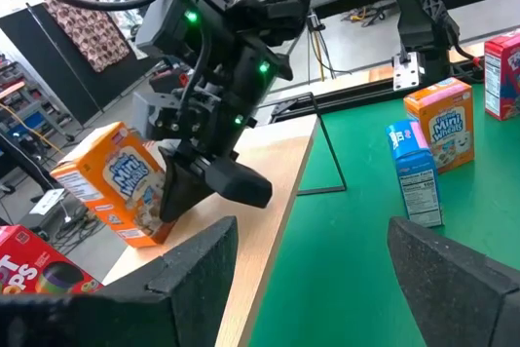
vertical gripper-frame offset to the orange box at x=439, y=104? 0.003 m up
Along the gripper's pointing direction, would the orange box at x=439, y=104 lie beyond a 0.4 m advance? no
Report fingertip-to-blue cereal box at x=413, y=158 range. about 0.262 m
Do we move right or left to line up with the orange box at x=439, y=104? right
